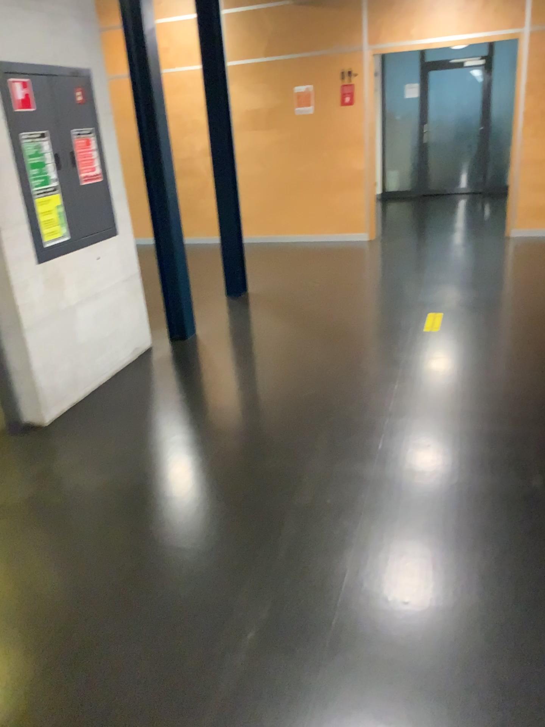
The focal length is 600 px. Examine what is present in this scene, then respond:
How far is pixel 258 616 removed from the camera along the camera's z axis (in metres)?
1.88

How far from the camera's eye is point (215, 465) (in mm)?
2746

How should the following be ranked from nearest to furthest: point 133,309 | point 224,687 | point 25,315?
point 224,687
point 25,315
point 133,309

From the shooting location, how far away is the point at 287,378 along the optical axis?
142 inches

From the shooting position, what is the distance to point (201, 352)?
411cm

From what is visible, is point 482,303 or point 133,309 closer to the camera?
point 133,309

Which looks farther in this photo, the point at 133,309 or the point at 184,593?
the point at 133,309

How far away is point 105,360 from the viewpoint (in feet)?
12.5

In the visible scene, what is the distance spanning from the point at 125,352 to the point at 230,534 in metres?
2.06

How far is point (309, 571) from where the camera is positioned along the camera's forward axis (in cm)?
206

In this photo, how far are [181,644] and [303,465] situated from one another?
1.05m

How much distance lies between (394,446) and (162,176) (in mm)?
2508

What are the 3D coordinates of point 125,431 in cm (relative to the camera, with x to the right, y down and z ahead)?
(-77, 40, 314)

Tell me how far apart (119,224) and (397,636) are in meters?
3.03

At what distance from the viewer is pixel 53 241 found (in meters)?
3.26

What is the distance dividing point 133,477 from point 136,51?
8.77 feet

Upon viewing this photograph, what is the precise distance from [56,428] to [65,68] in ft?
6.49

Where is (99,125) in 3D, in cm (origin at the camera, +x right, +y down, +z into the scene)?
(-104, -140, 364)

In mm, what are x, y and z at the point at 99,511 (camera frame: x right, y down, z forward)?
(-713, 645, 2484)

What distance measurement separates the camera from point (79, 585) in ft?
6.82

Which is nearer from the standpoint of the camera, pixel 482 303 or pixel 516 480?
pixel 516 480

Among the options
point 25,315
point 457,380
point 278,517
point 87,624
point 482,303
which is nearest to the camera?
point 87,624

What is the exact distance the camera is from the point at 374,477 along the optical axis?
2568mm
